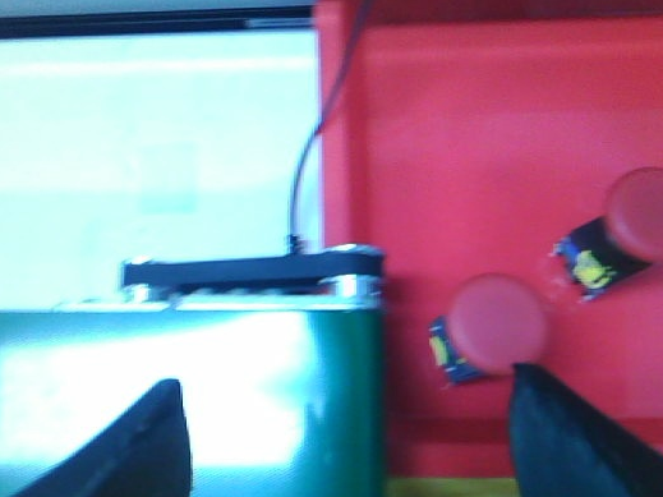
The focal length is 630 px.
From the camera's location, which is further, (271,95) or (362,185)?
(271,95)

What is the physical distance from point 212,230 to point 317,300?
109mm

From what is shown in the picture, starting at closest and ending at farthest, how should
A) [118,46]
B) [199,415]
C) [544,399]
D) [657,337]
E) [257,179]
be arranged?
[544,399] < [199,415] < [657,337] < [257,179] < [118,46]

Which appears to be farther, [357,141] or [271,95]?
[271,95]

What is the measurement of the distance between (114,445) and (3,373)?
0.187 metres

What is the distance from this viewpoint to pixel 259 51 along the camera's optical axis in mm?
362

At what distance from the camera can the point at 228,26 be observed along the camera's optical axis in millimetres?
368

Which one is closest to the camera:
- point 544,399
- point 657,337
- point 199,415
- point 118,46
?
point 544,399

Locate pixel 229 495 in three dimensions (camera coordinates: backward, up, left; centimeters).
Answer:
(-23.1, -9.0, 3.7)

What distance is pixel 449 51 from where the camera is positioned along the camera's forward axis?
35.1cm

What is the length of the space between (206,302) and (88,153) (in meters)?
0.151

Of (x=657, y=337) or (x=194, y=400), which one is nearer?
(x=194, y=400)

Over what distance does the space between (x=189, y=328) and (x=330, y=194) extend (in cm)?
9.6

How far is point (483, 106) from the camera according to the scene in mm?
340

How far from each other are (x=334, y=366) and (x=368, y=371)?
1.3 cm

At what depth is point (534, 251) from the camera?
31.7 cm

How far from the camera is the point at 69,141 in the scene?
1.163ft

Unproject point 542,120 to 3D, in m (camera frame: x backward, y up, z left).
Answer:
(-0.336, 0.068, -0.113)

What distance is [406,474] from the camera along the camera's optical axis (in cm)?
26.5

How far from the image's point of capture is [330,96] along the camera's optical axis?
1.033 feet

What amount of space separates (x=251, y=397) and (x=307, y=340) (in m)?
0.030

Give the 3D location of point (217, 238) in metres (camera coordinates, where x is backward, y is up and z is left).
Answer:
(-0.333, 0.005, 0.060)

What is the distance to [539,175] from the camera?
327 millimetres
